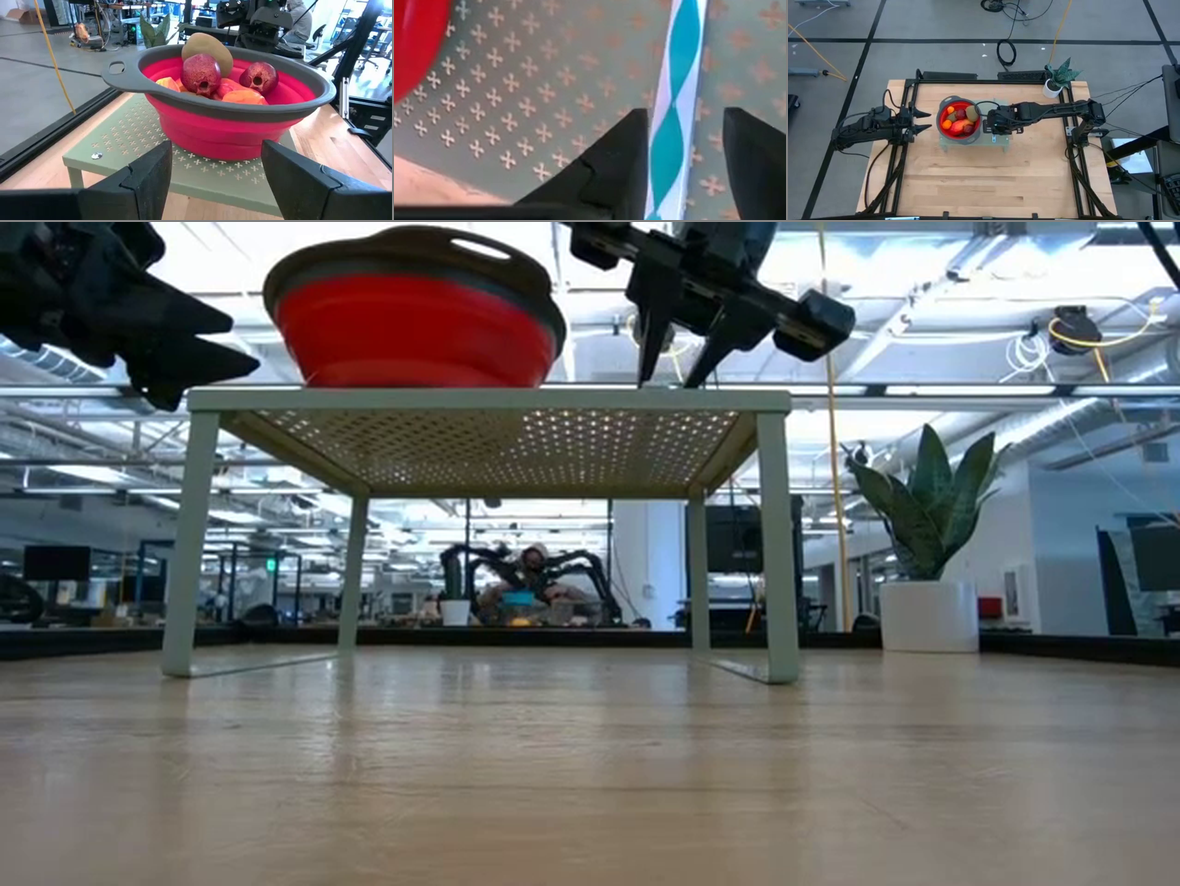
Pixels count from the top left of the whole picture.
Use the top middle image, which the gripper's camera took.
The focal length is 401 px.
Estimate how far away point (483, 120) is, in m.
0.155
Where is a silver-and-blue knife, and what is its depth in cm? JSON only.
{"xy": [687, 16], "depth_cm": 11.5}
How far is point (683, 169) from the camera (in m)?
0.124
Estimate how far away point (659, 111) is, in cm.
12.5
